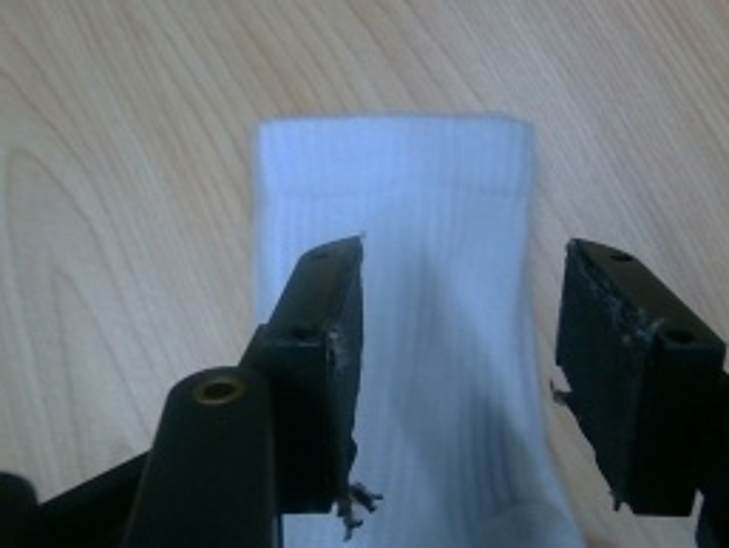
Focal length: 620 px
From where the picture was taken, the spot at pixel x=316, y=415 is about 7.6 centimeters away.
From the camera's viewpoint, the closer of the spot at pixel x=7, y=58 and the spot at pixel x=100, y=433 is the spot at pixel x=100, y=433.
Of the spot at pixel x=699, y=373 and the white sock at x=407, y=208, the one in front from the camera's view is the spot at pixel x=699, y=373.
